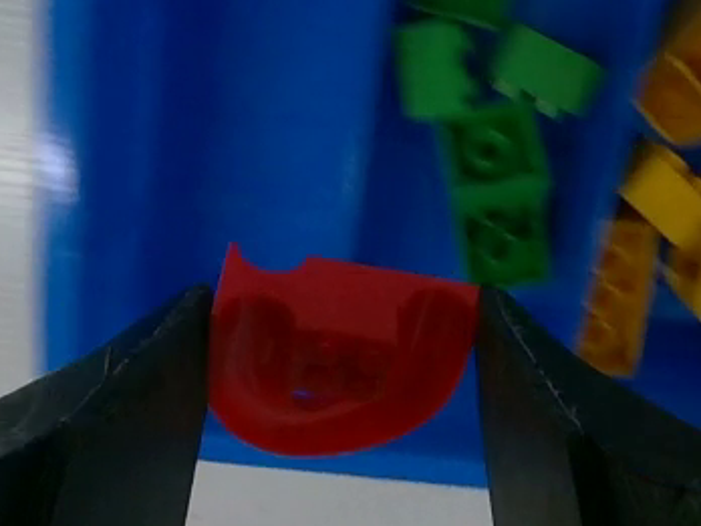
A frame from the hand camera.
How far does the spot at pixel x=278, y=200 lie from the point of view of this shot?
about 12.5 in

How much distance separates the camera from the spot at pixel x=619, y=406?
about 3.5 in

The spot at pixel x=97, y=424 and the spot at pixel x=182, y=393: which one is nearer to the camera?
the spot at pixel x=97, y=424

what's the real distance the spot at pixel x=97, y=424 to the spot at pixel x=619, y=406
about 2.3 in

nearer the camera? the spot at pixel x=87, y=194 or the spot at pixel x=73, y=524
the spot at pixel x=73, y=524

